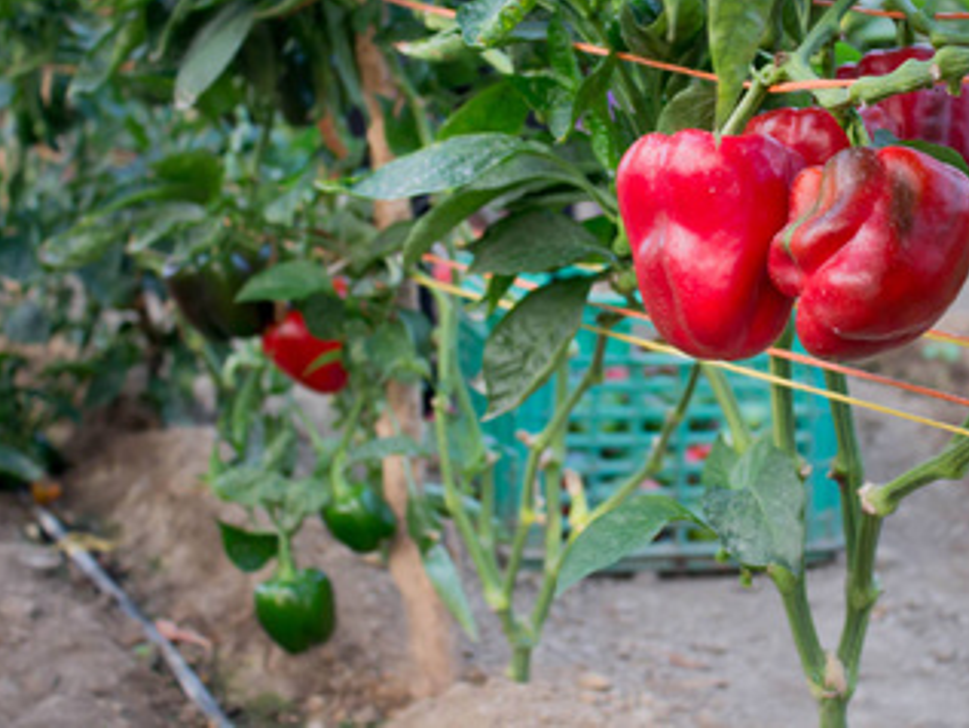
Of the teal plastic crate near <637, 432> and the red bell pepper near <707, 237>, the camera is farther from the teal plastic crate.
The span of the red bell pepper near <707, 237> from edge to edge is 6.8 centimeters.
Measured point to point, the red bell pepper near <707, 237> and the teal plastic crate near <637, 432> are 140.3 centimeters apart.
